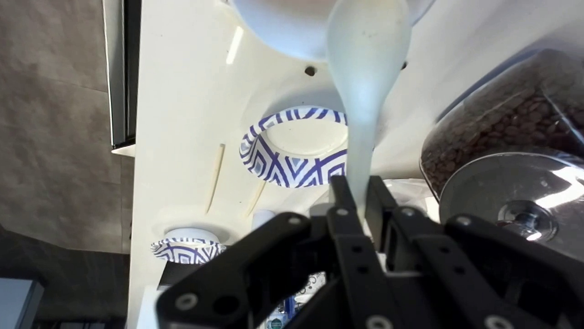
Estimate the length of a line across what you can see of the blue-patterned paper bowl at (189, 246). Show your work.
True size ≈ 13.8 cm
Opposite edges: (150, 246), (224, 246)
Size in pixels = 224 - 150 = 74 px
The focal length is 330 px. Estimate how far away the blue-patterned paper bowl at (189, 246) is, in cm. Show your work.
Depth = focal length × true size / size in pixels = 330 × 13.8 / 74 = 61.5 cm
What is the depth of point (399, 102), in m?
0.352
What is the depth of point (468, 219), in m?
0.121
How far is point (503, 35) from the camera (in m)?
0.283
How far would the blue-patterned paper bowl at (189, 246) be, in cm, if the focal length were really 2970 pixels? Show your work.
Depth = focal length × true size / size in pixels = 2970 × 13.8 / 74 = 553.9 cm
